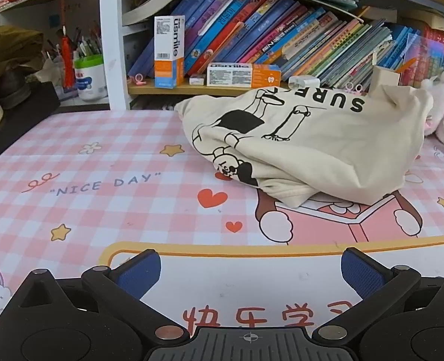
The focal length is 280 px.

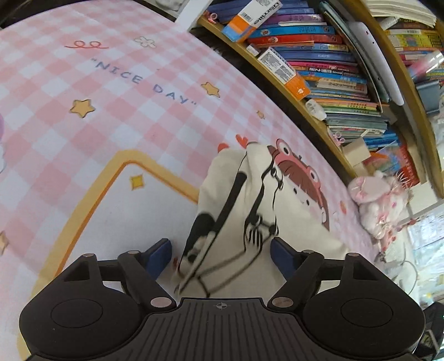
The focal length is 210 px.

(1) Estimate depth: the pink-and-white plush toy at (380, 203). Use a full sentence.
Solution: The camera sees the pink-and-white plush toy at (380, 203) at a depth of 464 mm.
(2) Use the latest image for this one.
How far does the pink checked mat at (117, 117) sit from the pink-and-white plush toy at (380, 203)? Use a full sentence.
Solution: Taking depth into account, the pink-and-white plush toy at (380, 203) and the pink checked mat at (117, 117) are 629 mm apart.
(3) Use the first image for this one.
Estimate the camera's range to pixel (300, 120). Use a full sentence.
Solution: Pixel (300, 120) sits 371 mm from the camera.
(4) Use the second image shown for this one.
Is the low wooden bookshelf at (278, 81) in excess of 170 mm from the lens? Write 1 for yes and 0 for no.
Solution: 1
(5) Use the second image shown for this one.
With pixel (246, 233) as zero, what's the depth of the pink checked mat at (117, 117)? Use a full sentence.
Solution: Measured from the camera, the pink checked mat at (117, 117) sits behind pixel (246, 233) by 23 mm.
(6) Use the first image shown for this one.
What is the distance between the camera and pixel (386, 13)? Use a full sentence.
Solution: The photo places pixel (386, 13) at a depth of 486 mm.
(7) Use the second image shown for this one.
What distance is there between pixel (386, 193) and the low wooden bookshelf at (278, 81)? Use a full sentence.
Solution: The distance of pixel (386, 193) from the low wooden bookshelf at (278, 81) is about 425 mm.
